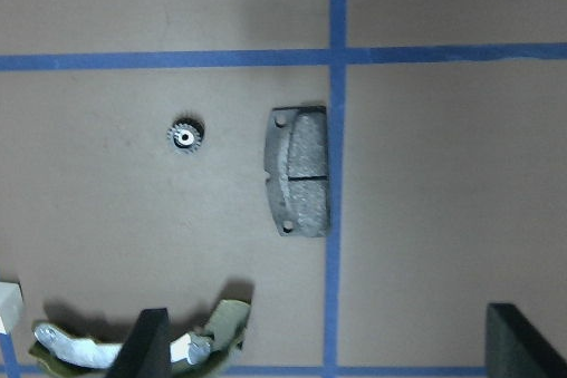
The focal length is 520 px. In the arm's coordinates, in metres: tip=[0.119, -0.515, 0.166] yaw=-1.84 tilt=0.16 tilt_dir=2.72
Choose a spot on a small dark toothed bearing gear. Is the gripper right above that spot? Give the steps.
Small dark toothed bearing gear: at (185, 135)
Spot straight below the gripper: (312, 151)
Offset right in the image ≈ -0.079 m
Offset up in the image ≈ 0.009 m
Image right, in the arm's axes = (cos(yaw), sin(yaw)) = (cos(-1.84), sin(-1.84)) = (-0.266, -0.964)
Image up, in the arm's axes = (-sin(yaw), cos(yaw)) = (0.964, -0.266)
Move = offset right · image right + offset up · image up = -0.079 · (-0.266, -0.964) + 0.009 · (0.964, -0.266) = (0.030, 0.074) m
Target = tip + move = (0.119, -0.515) + (0.030, 0.074) = (0.149, -0.441) m
Distance to move = √(0.030² + 0.074²) = 0.080 m
Lined up (within 0.02 m)? 0.080 ≥ 0.02, so no
